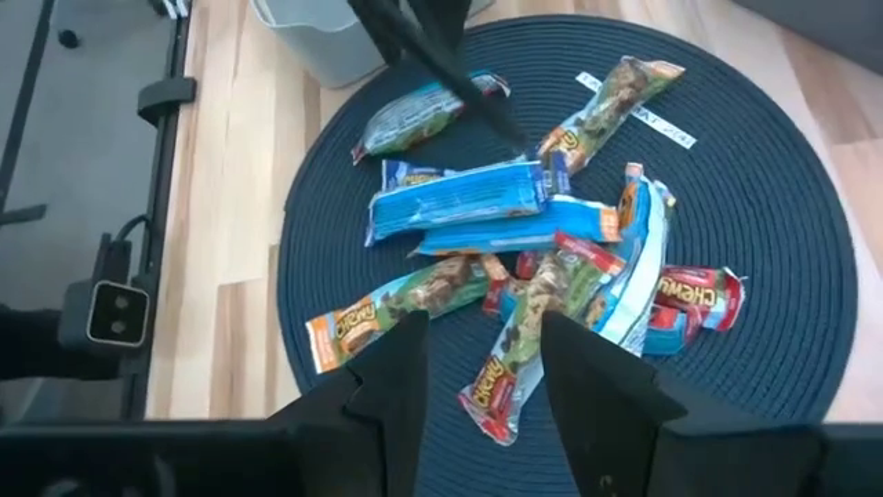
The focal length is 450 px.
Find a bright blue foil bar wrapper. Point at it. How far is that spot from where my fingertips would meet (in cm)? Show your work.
Where the fingertips would meet: at (486, 328), depth ≈ 10.9 cm
Bright blue foil bar wrapper: at (498, 191), depth ≈ 27.7 cm
Ahead = object depth − fingertip depth = 27.7 − 10.9 = 16.8 cm
Right of the fingertips ≈ 2.4 cm
Down from the fingertips ≈ -5.6 cm
Distance = √(ahead² + right² + down²) = √(16.8² + 2.4² + (-5.6)²) = 17.9 cm
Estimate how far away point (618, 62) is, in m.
0.338
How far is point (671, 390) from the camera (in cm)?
6.7
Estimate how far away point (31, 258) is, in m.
1.539
